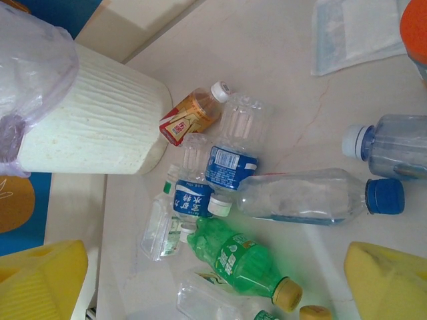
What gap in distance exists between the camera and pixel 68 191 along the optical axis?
0.730m

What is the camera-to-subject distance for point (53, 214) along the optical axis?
699 mm

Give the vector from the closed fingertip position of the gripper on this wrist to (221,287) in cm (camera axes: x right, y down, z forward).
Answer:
(1.1, 12.4, 23.0)

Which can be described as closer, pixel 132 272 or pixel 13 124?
pixel 13 124

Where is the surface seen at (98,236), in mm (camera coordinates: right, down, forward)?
(-329, 222, 758)

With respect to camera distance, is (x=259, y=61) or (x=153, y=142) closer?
(x=259, y=61)

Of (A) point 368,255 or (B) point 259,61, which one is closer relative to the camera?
(A) point 368,255

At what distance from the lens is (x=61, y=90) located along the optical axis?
37.5 centimetres

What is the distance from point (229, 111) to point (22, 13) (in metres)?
0.345

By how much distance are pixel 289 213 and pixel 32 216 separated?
67.9 centimetres

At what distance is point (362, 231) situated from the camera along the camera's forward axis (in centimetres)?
25.9

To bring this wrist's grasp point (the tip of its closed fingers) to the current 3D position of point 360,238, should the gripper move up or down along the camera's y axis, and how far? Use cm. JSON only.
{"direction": "down", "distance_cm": 4.5}

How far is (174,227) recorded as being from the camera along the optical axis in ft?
1.396

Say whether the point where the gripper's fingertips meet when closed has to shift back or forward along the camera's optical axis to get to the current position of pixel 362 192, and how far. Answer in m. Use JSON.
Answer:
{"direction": "forward", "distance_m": 0.134}

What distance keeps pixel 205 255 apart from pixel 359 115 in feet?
0.793

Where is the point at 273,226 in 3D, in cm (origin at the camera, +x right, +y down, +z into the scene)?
(7.8, 8.5, 33.3)

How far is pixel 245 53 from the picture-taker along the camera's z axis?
0.408 meters

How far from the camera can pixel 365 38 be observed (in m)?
0.275

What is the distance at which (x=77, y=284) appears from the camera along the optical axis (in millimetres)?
90

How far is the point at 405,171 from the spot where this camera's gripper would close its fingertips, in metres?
0.188

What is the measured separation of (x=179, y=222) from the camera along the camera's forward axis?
1.400ft

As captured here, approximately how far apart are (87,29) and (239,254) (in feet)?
2.175

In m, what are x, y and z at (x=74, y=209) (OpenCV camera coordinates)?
(-0.390, 0.141, 0.736)

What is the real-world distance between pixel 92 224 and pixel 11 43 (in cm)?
55.5

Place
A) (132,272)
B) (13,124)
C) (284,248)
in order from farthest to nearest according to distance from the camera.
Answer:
(132,272), (13,124), (284,248)

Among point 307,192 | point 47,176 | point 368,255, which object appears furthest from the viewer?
point 47,176

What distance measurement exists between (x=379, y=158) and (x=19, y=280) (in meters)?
0.241
